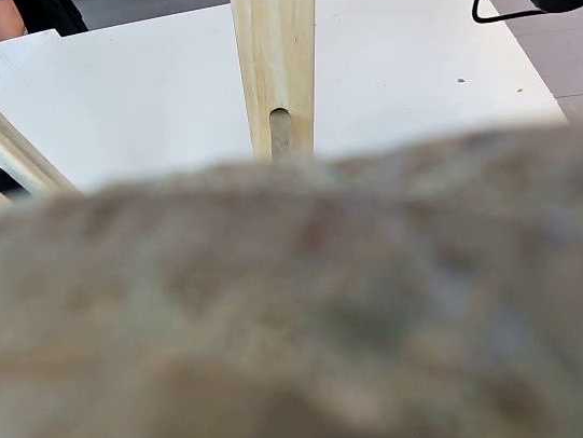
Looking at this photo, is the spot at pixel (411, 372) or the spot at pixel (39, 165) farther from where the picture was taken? the spot at pixel (39, 165)
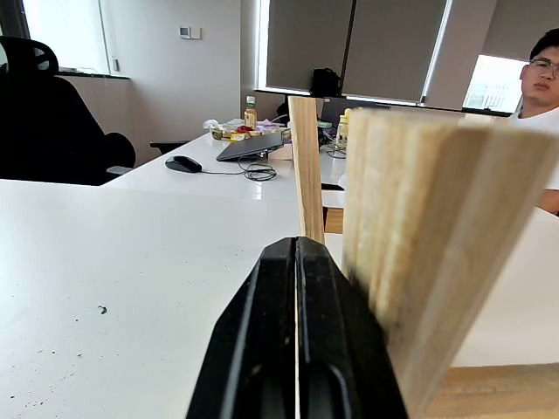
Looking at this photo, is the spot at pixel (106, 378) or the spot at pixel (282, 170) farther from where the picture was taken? the spot at pixel (282, 170)
